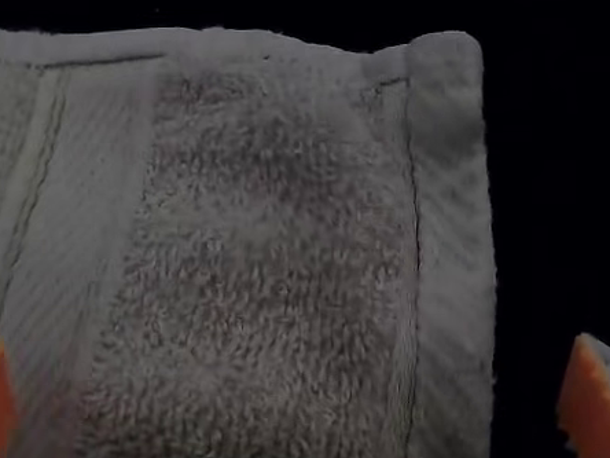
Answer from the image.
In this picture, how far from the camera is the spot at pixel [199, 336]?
13cm
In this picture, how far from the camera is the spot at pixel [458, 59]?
15cm
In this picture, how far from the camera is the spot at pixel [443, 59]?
15cm
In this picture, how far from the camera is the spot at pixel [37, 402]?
12cm
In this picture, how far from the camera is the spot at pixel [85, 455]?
12cm
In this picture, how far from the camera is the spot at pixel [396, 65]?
15cm
